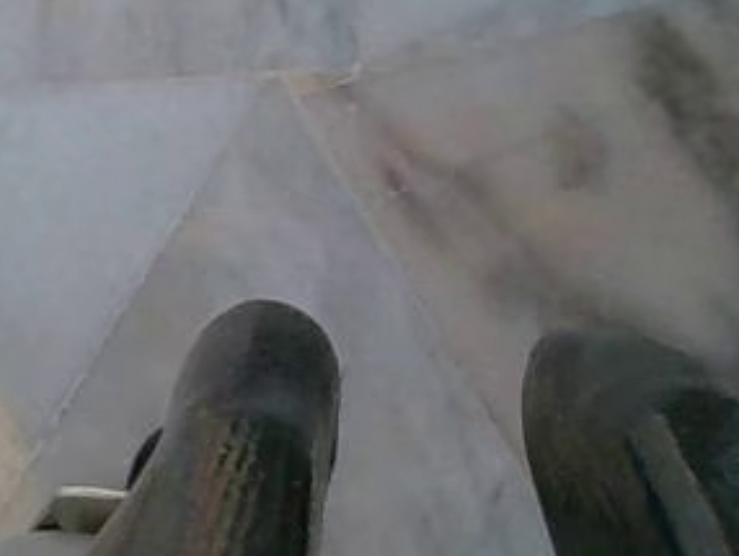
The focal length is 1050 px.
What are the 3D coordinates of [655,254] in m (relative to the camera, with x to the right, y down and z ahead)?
(0.172, -0.013, 0.653)

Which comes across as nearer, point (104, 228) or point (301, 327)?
point (301, 327)

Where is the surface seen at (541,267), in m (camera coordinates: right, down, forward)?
(0.103, -0.006, 0.644)

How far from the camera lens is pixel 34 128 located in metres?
0.624

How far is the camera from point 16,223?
2.029ft

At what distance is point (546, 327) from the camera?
64.2 cm

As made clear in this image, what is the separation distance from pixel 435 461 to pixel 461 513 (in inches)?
1.35

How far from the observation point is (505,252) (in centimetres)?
64.3

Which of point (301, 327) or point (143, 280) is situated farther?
point (143, 280)

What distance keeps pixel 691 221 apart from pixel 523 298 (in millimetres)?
114

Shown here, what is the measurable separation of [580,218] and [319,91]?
0.176m

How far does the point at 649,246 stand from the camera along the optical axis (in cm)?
65.3

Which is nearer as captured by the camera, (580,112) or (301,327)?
(301,327)

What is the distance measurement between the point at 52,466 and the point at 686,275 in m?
0.398

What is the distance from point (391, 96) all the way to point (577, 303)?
168 mm

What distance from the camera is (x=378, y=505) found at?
2.048 ft

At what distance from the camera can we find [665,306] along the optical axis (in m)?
0.651

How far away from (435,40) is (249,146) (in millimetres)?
131

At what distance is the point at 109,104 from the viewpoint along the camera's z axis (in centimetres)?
62.8

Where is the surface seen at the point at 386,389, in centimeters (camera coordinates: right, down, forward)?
(0.9, 6.7, 62.9)

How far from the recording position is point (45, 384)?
0.612m
